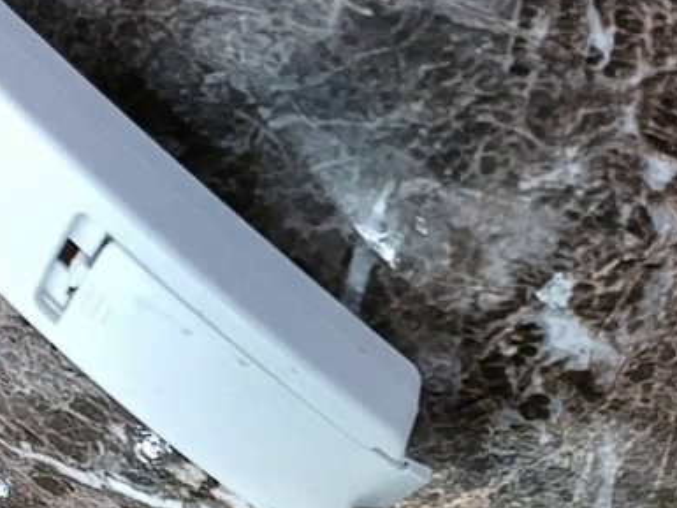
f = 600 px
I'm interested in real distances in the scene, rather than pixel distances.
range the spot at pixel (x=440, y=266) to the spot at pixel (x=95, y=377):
60 millimeters
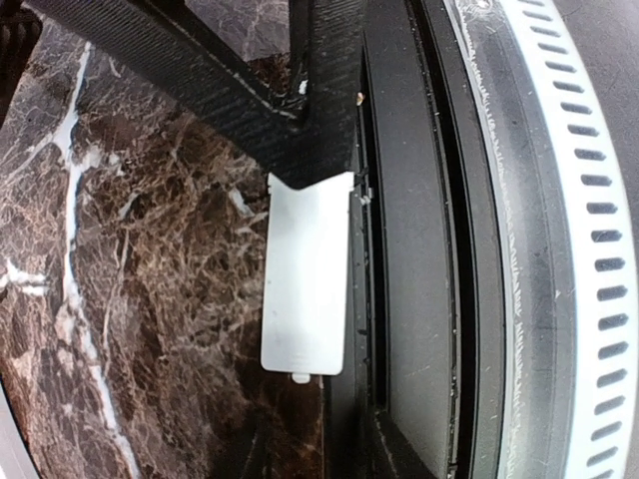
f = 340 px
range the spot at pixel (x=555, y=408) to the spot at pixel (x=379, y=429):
67 millimeters
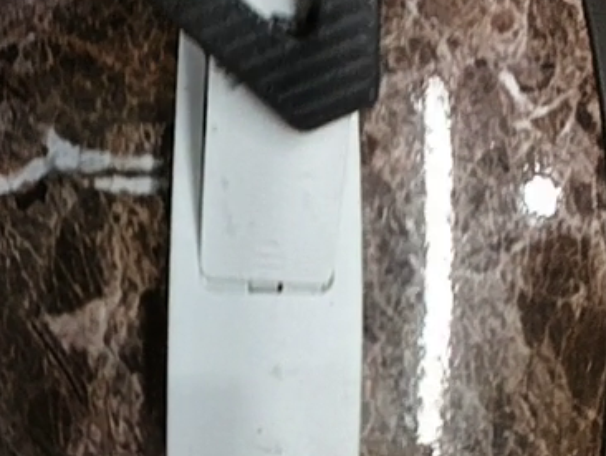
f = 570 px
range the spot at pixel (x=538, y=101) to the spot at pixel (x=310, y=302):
82 millimeters
